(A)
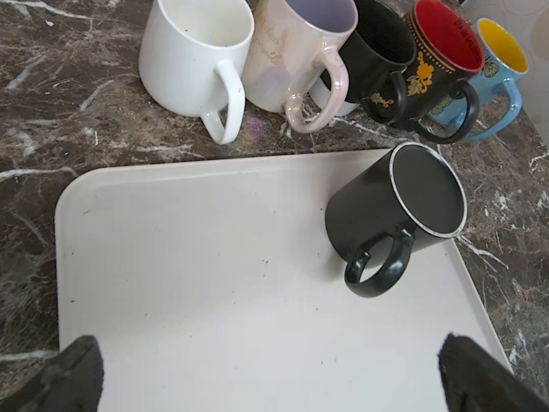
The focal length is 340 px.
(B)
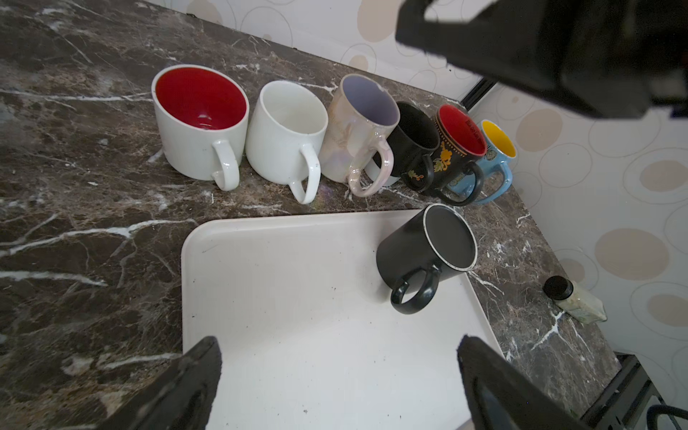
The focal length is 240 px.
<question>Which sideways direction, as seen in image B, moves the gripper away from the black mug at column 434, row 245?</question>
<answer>Left.</answer>
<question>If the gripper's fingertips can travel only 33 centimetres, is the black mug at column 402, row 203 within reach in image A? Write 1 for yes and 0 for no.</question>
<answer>1</answer>
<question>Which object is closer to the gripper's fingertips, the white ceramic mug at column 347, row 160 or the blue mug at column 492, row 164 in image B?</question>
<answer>The white ceramic mug.</answer>
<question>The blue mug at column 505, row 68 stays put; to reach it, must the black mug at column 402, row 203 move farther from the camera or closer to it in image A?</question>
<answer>Farther.</answer>
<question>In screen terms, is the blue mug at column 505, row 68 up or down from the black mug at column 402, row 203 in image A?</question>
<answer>Up.</answer>
